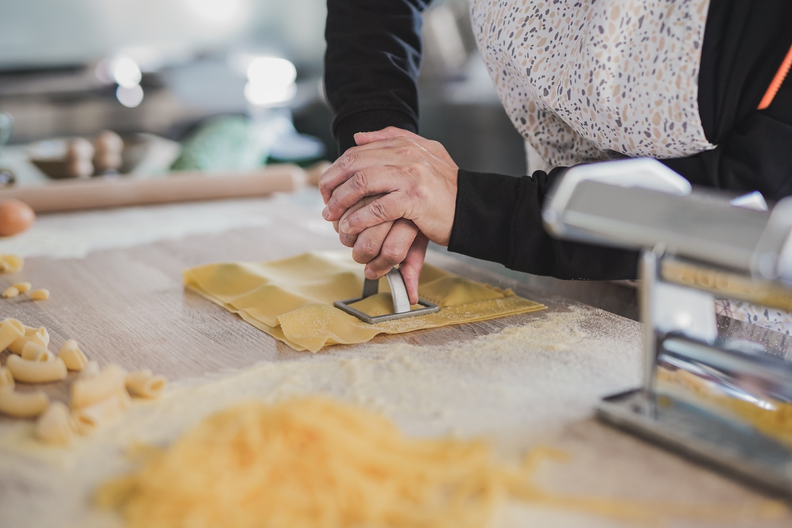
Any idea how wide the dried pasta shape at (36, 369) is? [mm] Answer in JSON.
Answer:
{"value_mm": 14}
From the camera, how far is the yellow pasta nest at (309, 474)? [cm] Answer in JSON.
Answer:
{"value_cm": 58.1}
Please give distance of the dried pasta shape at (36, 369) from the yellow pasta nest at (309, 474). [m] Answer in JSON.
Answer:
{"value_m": 0.233}
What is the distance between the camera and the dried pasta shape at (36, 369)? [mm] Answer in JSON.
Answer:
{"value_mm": 705}
